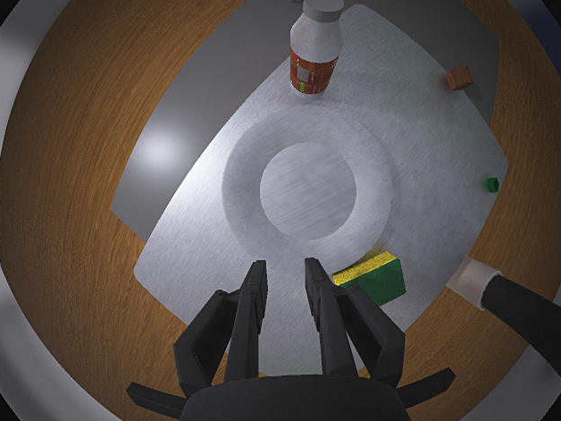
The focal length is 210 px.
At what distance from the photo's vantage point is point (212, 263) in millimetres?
273

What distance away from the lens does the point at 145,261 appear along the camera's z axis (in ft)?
0.914

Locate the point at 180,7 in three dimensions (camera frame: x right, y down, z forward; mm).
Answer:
(-654, -1330, 783)

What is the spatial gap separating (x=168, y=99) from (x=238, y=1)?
120.9 centimetres

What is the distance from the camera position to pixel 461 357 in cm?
98.7

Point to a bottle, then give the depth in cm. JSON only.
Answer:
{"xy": [315, 45], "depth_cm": 13.3}

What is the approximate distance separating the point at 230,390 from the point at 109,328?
1.914 m

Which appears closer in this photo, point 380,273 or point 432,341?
point 380,273

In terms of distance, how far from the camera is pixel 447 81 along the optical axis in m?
0.226

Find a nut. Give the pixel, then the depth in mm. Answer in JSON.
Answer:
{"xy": [490, 184], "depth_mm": 232}

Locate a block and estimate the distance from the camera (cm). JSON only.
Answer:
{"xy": [459, 78], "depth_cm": 19.7}

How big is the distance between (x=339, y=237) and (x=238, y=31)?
34.1cm

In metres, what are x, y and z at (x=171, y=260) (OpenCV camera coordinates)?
(-0.163, 0.075, 0.276)

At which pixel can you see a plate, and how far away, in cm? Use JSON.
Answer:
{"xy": [306, 189], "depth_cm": 25.3}

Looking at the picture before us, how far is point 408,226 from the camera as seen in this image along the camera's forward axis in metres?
0.257

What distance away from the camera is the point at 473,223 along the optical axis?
0.822ft

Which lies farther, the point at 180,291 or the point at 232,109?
the point at 180,291

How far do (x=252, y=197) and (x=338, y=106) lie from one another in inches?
6.44

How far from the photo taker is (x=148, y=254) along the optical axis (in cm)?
27.7

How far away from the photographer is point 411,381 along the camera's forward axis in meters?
1.014

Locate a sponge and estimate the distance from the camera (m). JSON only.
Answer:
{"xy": [376, 278], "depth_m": 0.227}
